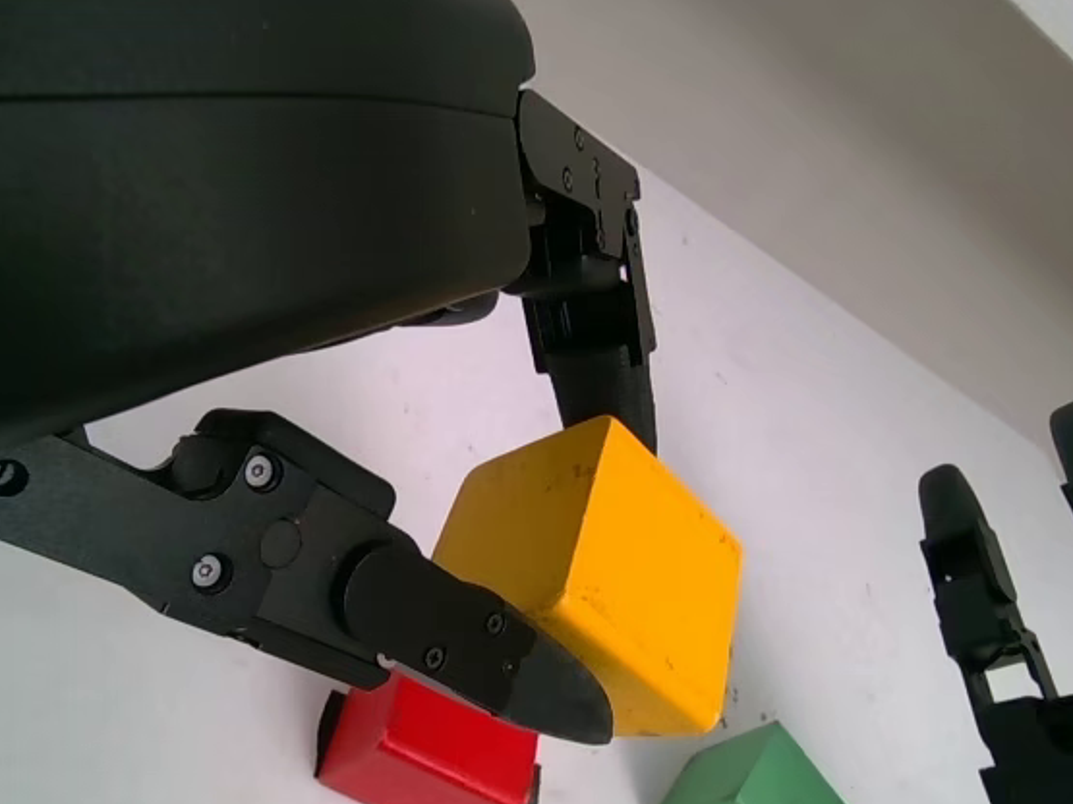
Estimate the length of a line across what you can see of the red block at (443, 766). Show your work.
True span ≈ 5.9 cm
Endpoints: (338, 721), (526, 803)
Span in pixels = √((526 - 338)² + (803 - 721)²) = 205 px
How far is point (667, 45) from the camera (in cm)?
47.2
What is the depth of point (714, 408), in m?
0.463
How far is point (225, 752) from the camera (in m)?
0.216
